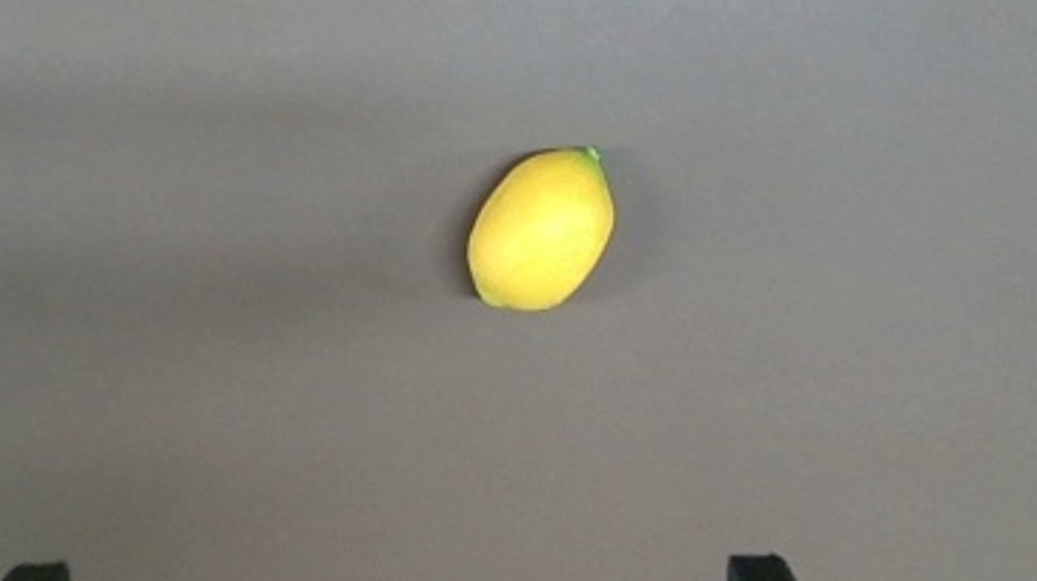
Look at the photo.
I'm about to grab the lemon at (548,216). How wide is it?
about 6.9 centimetres
